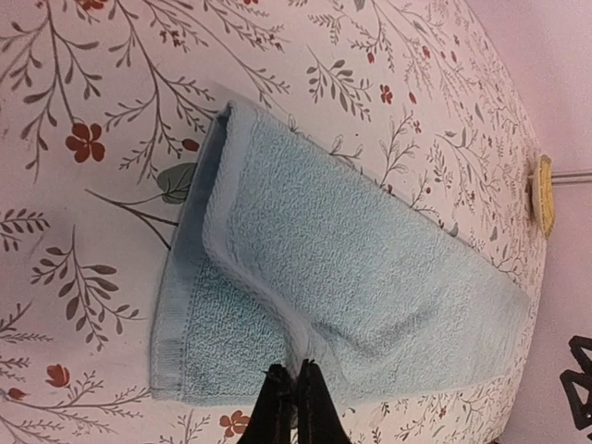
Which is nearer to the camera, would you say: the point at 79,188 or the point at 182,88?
The point at 79,188.
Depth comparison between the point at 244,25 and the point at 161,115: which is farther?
The point at 244,25.
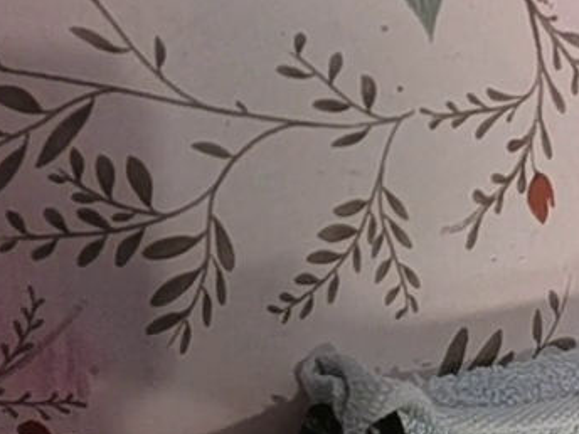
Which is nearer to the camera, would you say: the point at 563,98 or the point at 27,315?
The point at 27,315.
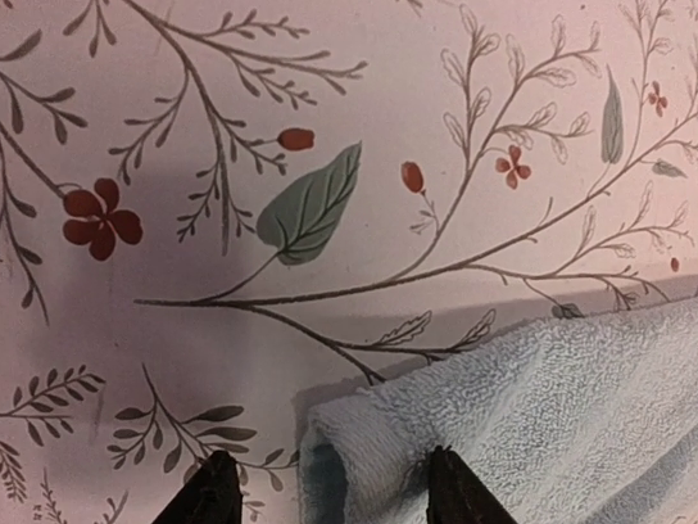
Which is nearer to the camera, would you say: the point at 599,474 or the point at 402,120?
The point at 402,120.
